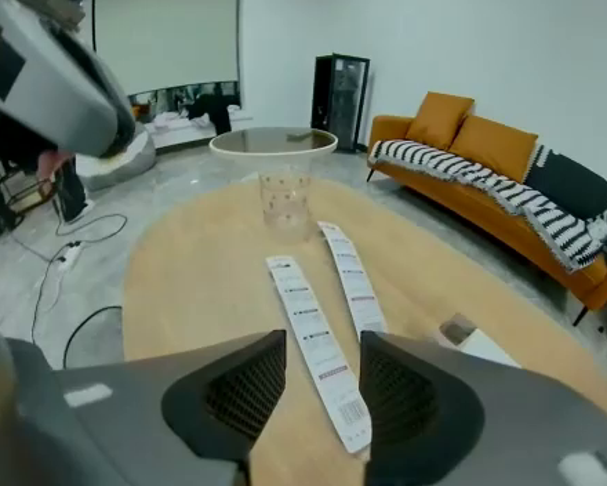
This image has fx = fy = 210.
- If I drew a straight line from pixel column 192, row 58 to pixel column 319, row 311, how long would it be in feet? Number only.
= 10.5
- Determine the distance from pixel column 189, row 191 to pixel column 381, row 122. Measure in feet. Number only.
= 5.0
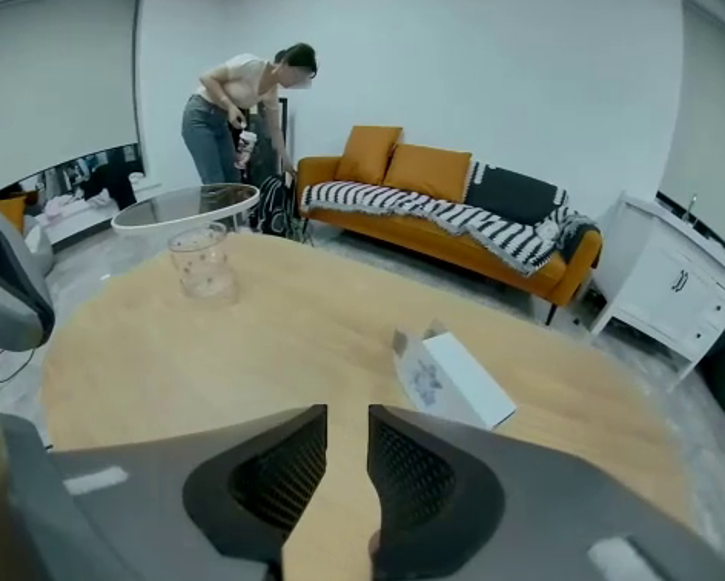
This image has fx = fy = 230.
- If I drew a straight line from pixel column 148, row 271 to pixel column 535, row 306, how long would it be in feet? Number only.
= 5.6
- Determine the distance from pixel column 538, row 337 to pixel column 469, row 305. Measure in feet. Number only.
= 0.4
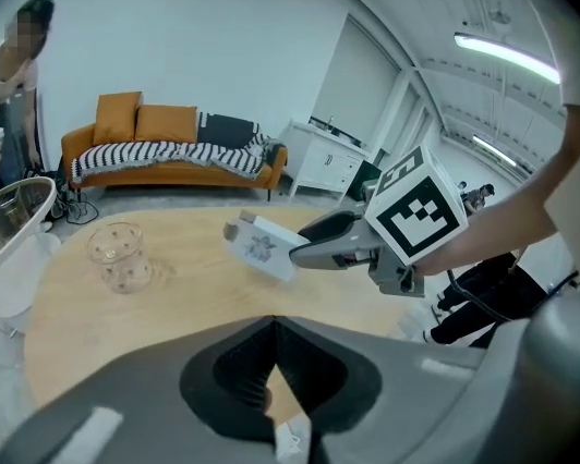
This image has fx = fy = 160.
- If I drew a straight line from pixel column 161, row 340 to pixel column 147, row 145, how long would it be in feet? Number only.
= 4.6
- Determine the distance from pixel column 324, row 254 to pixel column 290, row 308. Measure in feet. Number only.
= 0.5
